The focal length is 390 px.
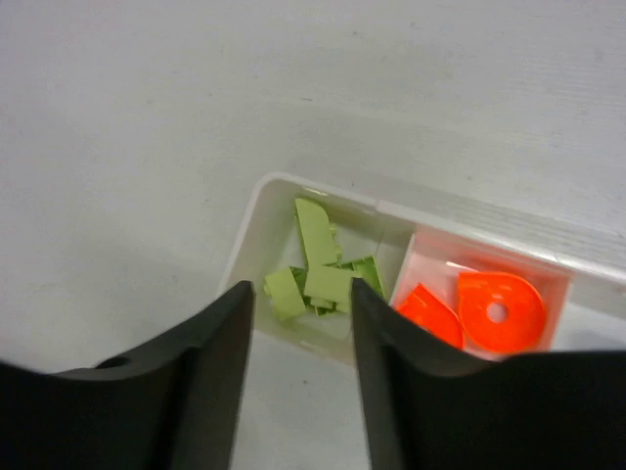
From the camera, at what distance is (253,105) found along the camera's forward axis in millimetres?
322

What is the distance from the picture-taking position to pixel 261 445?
279 millimetres

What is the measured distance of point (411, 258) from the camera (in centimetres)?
26.4

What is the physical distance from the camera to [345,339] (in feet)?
0.894

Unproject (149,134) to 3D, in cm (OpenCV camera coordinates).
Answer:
(-15.0, -9.3, 34.8)

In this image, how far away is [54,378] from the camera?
0.041 metres

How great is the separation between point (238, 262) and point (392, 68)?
0.188 meters

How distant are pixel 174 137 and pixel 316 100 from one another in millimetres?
131

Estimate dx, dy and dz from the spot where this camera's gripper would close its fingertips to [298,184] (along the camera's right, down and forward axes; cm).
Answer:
(-0.5, -5.2, 8.9)

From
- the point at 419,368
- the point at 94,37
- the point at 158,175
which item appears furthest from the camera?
the point at 94,37

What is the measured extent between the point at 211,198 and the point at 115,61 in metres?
0.184

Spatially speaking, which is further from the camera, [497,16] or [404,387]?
[497,16]

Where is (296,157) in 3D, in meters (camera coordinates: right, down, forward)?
(-0.014, -0.063, 0.305)

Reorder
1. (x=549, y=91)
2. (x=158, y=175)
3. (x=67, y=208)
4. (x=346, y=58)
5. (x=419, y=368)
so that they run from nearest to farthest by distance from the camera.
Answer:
(x=419, y=368) < (x=549, y=91) < (x=346, y=58) < (x=158, y=175) < (x=67, y=208)

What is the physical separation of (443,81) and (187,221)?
0.229 m

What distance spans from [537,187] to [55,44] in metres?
0.475

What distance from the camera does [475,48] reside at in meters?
0.279

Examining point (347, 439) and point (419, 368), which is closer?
point (419, 368)

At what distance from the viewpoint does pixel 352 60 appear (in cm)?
30.4

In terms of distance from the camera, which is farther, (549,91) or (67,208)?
(67,208)

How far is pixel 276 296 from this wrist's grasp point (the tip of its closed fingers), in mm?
110

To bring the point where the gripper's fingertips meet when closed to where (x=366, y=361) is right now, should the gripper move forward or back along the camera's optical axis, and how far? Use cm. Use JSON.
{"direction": "back", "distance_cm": 3.0}

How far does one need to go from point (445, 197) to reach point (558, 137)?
0.082 m

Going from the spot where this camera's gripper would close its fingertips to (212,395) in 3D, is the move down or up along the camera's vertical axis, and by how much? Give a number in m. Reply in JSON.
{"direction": "down", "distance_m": 0.021}

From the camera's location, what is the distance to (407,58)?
0.292 meters

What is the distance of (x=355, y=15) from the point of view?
12.18 inches

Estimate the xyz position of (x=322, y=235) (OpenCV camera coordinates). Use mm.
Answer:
(5, -2, 253)
